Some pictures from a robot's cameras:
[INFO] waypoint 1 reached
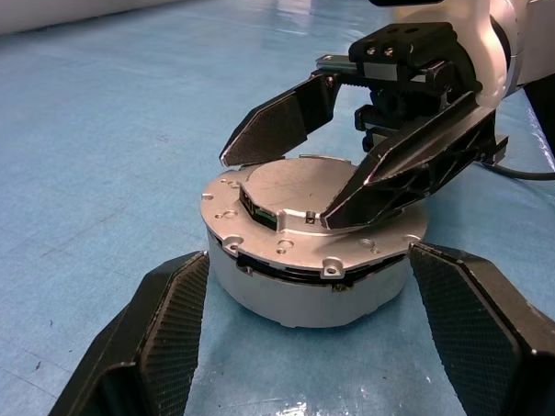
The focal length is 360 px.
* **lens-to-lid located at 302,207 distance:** 134 millimetres
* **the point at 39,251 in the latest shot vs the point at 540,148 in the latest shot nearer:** the point at 39,251 in the latest shot
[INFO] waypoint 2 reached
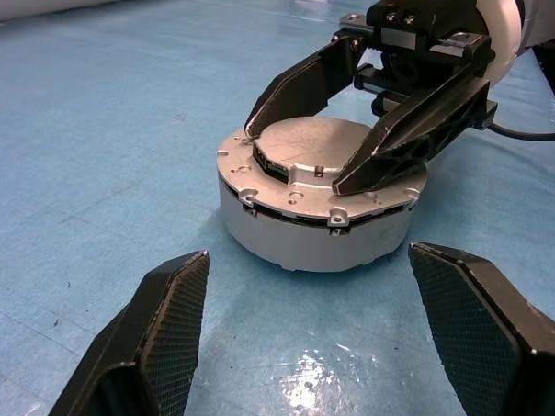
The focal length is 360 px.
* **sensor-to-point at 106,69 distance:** 311 millimetres
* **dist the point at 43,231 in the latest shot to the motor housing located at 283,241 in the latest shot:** 110 millimetres
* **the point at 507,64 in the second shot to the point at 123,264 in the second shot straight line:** 185 millimetres
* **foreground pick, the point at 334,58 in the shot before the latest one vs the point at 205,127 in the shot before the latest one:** the point at 334,58 in the shot before the latest one
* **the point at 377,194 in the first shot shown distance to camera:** 120 millimetres
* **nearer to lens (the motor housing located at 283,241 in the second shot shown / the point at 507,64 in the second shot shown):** the motor housing located at 283,241 in the second shot shown
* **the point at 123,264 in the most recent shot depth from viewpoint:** 148 millimetres
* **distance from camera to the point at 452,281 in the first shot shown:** 82 millimetres
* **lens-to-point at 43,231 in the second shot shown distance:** 160 millimetres
